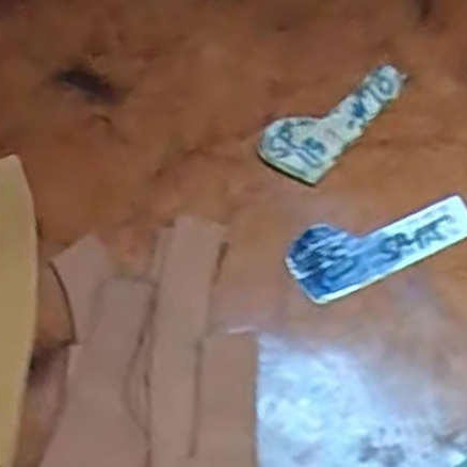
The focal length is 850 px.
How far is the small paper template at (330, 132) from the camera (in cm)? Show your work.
Opposite edges: (389, 64), (287, 175)
Actual size: about 10.7 cm
Apparent size = sqrt((389 - 287)^2 + (175 - 64)^2) = 151 px
Distance from the camera = focal length * actual size / apparent size = 850 * 10.7 / 151 = 60.2 cm
